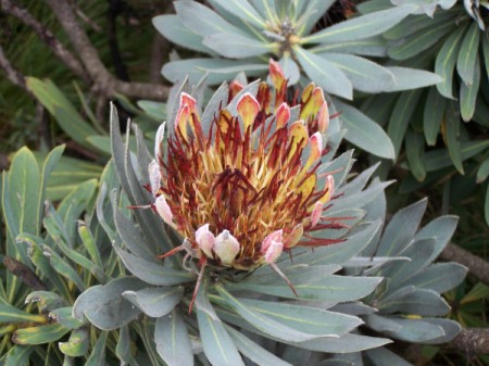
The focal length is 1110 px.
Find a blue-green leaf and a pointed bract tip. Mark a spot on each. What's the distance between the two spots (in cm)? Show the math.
Blue-green leaf: pixel (361, 26), depth ≈ 87.2 cm
Pointed bract tip: pixel (226, 248), depth ≈ 64.1 cm
Offset in the image plane ≈ 18.9 cm
Depth offset = 87.2 - 64.1 = 23.1 cm
Distance = sqrt(offset in the image plane^2 + depth offset^2) = sqrt(18.9^2 + 23.1^2) = 29.8 cm
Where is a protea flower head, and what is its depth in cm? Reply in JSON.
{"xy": [245, 175], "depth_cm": 66.3}
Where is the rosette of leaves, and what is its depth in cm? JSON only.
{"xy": [408, 282], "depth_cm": 85.7}
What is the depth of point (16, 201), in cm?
78.9
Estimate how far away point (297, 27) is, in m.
0.901
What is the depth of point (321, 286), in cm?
69.5
